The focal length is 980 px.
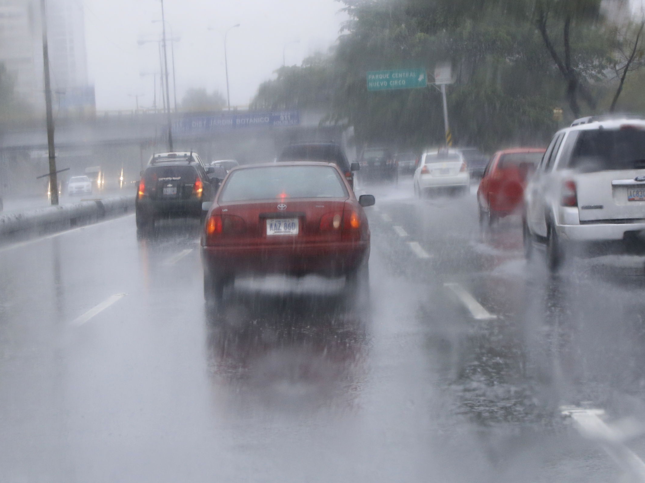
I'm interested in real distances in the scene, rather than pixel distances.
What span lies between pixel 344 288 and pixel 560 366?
427 centimetres

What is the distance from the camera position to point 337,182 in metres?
10.5

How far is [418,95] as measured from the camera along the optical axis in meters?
55.9

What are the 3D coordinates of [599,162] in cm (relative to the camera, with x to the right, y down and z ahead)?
(302, -86, 1066)

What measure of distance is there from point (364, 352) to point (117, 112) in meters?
65.6

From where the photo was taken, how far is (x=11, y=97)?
34845 millimetres

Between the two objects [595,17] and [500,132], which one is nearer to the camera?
[595,17]

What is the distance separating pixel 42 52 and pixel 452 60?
31127mm

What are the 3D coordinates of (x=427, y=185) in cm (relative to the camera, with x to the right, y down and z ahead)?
(342, -183, 3192)

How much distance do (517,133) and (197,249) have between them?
41645mm

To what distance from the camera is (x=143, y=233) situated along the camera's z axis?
21104mm

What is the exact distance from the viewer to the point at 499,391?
5.93 metres

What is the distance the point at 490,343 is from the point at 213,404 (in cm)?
249

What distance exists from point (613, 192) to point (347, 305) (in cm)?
323

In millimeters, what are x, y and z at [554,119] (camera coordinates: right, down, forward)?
(13383, -7023, 56351)

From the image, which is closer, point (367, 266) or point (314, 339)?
point (314, 339)

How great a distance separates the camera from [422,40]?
2158 inches

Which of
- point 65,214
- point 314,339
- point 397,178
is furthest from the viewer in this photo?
point 397,178

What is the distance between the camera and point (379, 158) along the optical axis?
53220 mm

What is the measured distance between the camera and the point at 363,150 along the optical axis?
198 ft

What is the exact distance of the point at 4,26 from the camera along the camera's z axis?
78.8 ft

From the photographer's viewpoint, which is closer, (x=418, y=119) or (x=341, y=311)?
(x=341, y=311)

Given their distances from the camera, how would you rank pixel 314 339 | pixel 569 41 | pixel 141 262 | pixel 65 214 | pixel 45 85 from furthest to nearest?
pixel 569 41
pixel 45 85
pixel 65 214
pixel 141 262
pixel 314 339
